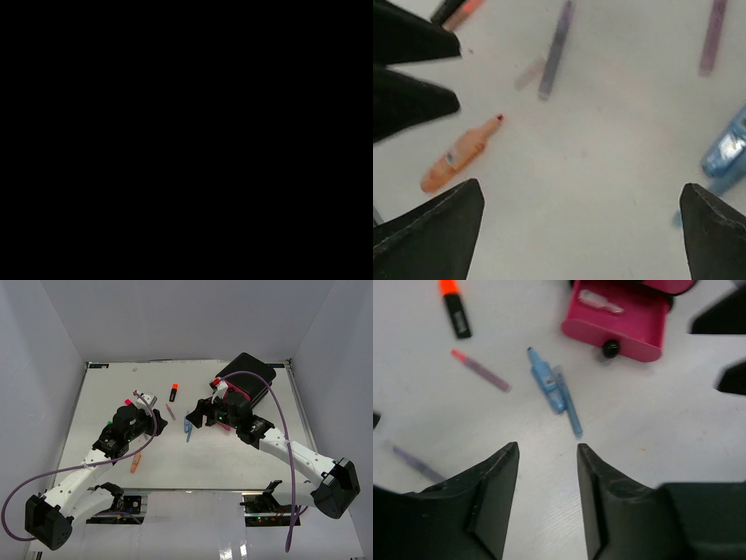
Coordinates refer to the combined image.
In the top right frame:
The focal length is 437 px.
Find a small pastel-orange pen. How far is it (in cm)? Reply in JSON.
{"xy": [460, 156], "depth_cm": 45.6}
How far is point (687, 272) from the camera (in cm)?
33.7
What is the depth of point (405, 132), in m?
0.507
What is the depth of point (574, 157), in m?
0.405
